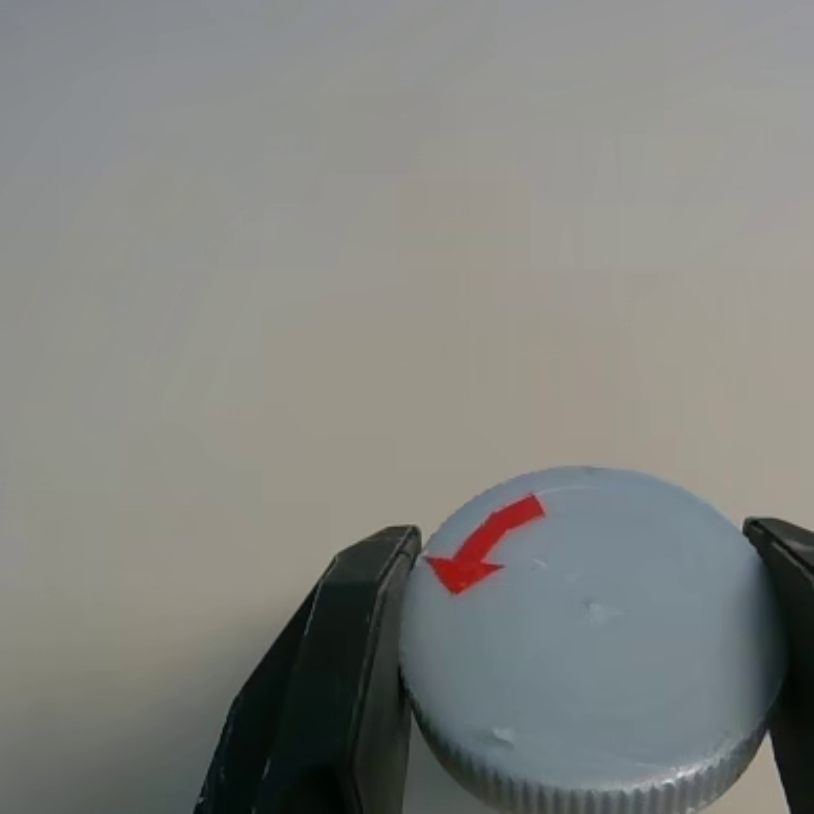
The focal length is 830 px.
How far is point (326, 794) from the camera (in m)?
0.081
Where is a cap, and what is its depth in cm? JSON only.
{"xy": [590, 632], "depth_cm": 10.5}
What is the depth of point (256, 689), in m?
0.089
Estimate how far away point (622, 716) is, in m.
0.099
